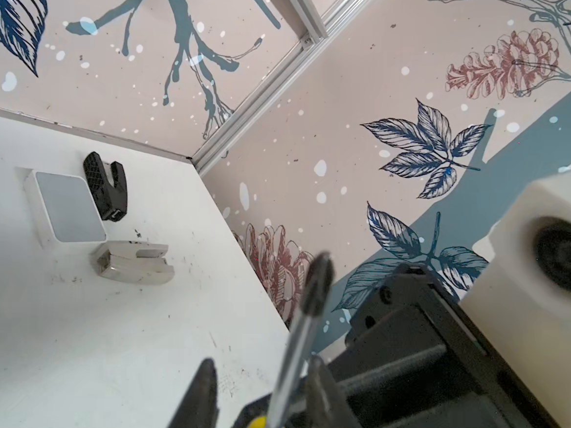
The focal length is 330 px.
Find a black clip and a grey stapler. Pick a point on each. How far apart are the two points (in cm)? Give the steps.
Black clip: pixel (108, 187), depth: about 46.9 cm
Grey stapler: pixel (133, 261), depth: about 42.2 cm
Gap in the image plane: about 10.3 cm
Depth gap = 46.9 - 42.2 = 4.7 cm
Total distance = sqrt(gap in the image plane^2 + depth gap^2) = sqrt(10.3^2 + 4.7^2) = 11.3 cm
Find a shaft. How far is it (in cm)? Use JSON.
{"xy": [300, 337], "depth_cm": 6.6}
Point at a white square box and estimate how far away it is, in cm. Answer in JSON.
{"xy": [69, 207], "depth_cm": 40.5}
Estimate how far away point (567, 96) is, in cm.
54.7
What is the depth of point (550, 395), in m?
0.111
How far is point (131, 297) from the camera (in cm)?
41.9
